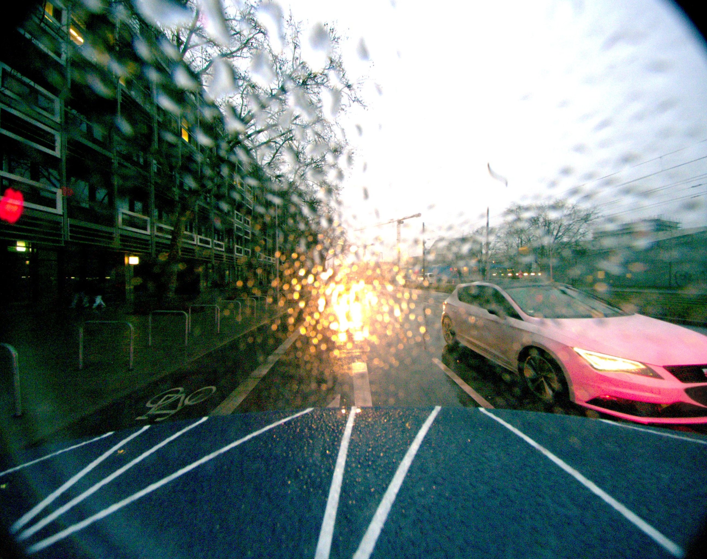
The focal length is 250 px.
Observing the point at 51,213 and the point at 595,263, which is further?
the point at 595,263

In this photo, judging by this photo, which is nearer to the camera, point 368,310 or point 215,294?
point 368,310

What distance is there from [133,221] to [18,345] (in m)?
12.5

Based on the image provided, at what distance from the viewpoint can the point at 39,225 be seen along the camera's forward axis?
1026 centimetres

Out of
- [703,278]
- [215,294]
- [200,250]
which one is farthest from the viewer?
[703,278]

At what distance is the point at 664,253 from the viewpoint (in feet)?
107

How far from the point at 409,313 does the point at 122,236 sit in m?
16.3

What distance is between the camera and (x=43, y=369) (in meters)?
4.75

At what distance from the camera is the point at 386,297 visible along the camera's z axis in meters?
20.3

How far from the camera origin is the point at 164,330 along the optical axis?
27.5 ft

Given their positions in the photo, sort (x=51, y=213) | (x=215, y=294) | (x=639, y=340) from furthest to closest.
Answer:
(x=215, y=294)
(x=51, y=213)
(x=639, y=340)

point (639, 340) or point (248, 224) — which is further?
point (248, 224)

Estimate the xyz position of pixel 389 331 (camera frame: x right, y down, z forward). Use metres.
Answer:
(1.08, 1.54, 7.74)

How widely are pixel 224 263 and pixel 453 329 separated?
28.3 m

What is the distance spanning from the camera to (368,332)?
771 cm

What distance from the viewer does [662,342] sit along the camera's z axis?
2.80 metres

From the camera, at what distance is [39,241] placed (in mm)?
11056

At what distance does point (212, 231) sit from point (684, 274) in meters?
54.9

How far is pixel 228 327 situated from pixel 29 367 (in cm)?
450

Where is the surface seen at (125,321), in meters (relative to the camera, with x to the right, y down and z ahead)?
(-9.15, 1.56, 9.90)

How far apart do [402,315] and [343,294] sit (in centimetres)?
1107

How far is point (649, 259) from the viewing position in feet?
113

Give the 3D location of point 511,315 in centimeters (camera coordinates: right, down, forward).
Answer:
(334, 70, 528)
